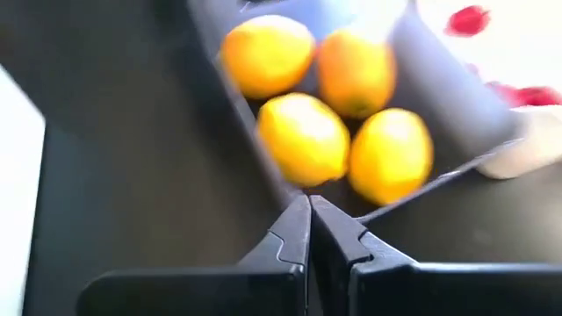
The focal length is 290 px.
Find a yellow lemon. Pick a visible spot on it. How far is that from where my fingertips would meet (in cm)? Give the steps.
Where the fingertips would meet: pixel (313, 207), depth ~ 10.9 cm
Yellow lemon: pixel (268, 46), depth ~ 20.0 cm
Ahead = object depth - fingertip depth = 20.0 - 10.9 = 9.1 cm
Right of the fingertips ~ -2.3 cm
Down from the fingertips ~ -9.7 cm
Total distance = sqrt(ahead**2 + right**2 + down**2) = sqrt(9.1**2 + (-2.3)**2 + (-9.7)**2) = 13.5 cm
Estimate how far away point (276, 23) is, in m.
0.21
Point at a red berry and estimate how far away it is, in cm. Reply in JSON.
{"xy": [469, 21], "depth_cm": 29.8}
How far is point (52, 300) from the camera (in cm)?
16.3
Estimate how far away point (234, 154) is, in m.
0.22
